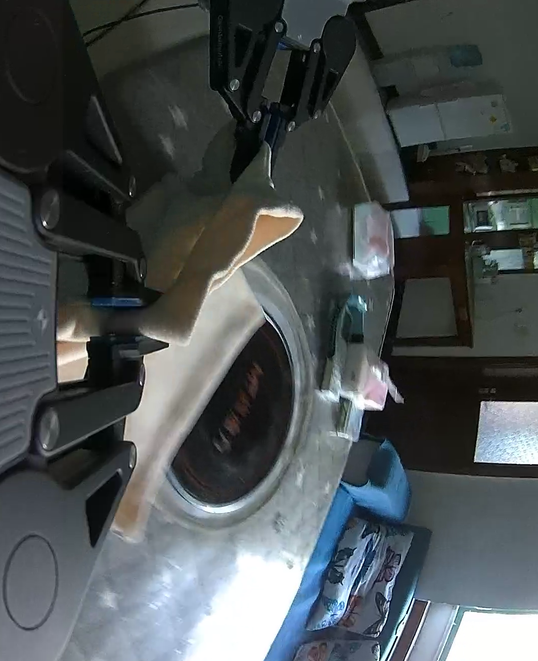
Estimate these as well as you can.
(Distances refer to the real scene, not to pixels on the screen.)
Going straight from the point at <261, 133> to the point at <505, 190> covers four hundred fifty-nine centimetres.
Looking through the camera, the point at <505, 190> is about three hundred fifty-four centimetres away.
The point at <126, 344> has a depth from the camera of ten centimetres.
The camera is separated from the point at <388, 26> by three hundred two centimetres.
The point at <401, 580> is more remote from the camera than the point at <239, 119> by one hundred thirty-six centimetres.
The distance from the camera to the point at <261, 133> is twenty-two centimetres.
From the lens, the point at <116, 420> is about eight centimetres away.
